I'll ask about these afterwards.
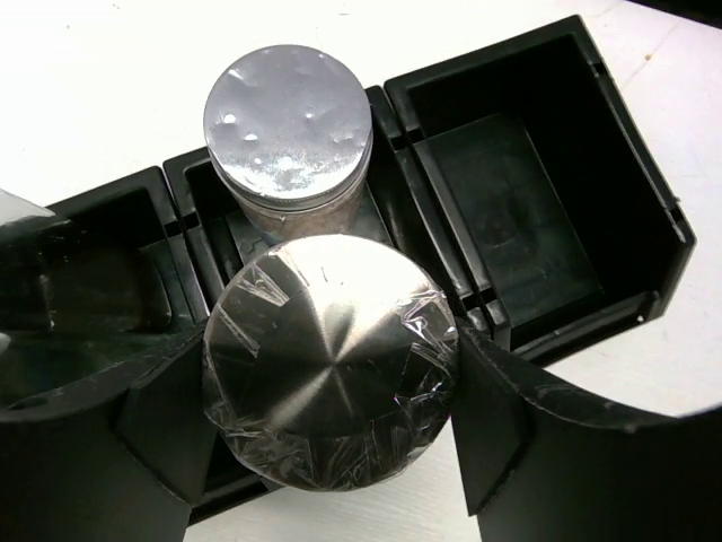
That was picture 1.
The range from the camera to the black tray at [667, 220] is 0.228m.
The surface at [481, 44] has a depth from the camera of 0.325m.
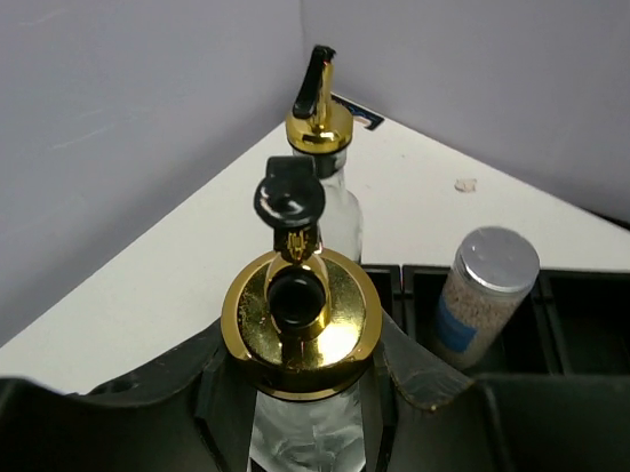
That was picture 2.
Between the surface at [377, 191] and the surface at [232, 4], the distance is 0.281m.
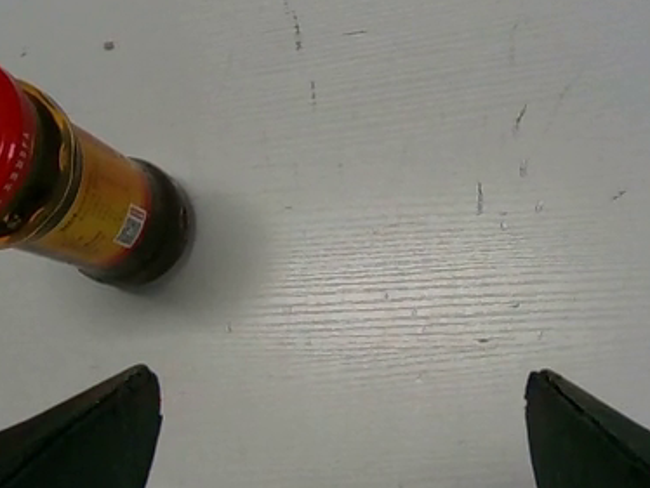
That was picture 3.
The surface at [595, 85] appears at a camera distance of 0.324m.
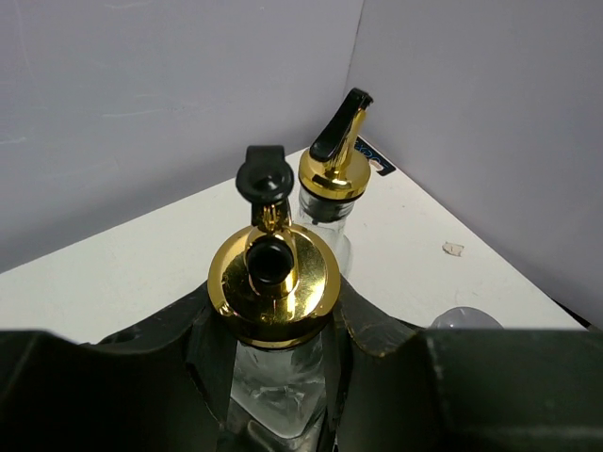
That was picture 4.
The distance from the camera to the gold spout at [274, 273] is 0.101m.
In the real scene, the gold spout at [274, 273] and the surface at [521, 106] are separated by 0.449m, point to point.
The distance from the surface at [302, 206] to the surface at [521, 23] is 0.370m.
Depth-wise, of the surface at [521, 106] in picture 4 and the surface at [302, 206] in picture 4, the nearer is the surface at [302, 206] in picture 4.
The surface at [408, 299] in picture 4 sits 0.449m from the camera.
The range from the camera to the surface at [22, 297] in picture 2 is 0.490m.
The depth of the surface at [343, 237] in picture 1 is 0.119m.
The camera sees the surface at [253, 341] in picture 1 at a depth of 0.112m.
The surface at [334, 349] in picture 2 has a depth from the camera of 0.105m.
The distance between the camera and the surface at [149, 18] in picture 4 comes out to 0.366m.
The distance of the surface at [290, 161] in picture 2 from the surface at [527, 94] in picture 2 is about 0.513m.
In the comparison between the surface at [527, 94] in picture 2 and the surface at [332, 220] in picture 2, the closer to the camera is the surface at [332, 220] in picture 2.
